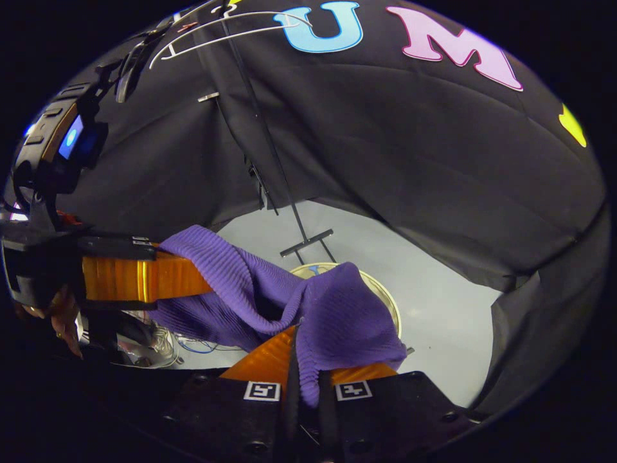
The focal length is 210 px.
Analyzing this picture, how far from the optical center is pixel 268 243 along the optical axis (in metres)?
1.08

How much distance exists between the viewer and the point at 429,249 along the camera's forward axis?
786mm

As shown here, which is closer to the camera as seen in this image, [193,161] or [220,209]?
[193,161]

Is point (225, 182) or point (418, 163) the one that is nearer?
point (418, 163)

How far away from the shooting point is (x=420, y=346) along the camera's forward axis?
587 millimetres

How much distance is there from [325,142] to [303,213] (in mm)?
479

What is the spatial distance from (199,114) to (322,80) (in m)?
0.64

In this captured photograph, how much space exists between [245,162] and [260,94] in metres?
0.46

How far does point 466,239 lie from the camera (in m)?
0.63

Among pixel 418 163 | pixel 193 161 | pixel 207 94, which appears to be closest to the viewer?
pixel 418 163

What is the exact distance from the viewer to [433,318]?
2.093ft

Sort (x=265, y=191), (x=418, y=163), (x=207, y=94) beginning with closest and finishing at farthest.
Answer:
(x=418, y=163) < (x=207, y=94) < (x=265, y=191)

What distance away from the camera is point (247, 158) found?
104.3cm

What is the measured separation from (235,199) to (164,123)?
689 millimetres

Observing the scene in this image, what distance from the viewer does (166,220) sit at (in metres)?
1.02

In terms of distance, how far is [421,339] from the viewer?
602 millimetres

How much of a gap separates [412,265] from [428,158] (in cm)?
51.1

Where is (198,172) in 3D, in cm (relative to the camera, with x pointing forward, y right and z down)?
(96.4, -59.4, -37.1)

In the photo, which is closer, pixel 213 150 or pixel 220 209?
pixel 213 150

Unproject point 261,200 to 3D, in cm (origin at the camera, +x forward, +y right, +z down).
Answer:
(125.3, -29.1, -22.2)

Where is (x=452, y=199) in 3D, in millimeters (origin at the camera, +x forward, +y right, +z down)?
(561, 486, -124)

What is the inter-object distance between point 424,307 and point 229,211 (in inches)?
47.52

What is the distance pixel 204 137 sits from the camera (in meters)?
0.85
